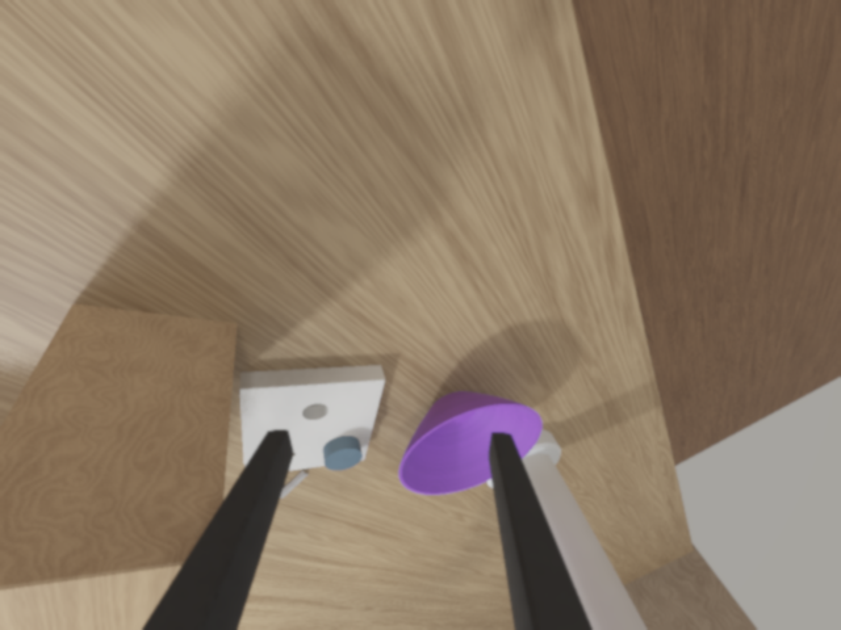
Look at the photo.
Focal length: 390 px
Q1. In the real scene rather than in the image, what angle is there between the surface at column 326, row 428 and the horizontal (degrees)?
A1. 0°

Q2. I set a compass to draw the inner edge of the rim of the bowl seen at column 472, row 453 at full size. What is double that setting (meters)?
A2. 0.119 m

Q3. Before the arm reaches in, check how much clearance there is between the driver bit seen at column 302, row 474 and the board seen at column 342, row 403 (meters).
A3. 0.022 m

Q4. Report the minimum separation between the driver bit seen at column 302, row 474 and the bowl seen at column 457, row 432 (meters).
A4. 0.087 m

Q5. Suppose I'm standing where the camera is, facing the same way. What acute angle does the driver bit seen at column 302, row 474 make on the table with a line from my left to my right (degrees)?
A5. 45°

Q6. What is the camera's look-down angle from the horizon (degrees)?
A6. 46°

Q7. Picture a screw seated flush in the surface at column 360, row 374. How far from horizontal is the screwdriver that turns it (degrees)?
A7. 2°

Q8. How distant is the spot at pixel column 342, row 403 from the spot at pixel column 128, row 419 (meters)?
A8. 0.137 m

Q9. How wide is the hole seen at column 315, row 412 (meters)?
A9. 0.018 m

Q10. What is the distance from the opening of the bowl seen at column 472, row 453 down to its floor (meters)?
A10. 0.043 m

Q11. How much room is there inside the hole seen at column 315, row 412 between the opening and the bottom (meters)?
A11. 0.012 m

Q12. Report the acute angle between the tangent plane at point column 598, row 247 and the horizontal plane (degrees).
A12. 0°

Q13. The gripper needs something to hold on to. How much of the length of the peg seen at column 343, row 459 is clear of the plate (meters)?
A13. 0.012 m

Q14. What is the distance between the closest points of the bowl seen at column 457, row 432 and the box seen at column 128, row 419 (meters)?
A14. 0.126 m

